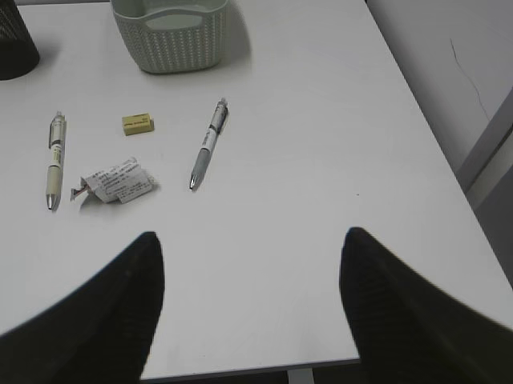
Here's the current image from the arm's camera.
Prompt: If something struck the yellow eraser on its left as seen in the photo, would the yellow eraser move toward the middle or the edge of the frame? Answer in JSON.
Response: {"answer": "the middle"}

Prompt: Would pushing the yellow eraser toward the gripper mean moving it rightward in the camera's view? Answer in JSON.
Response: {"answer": "yes"}

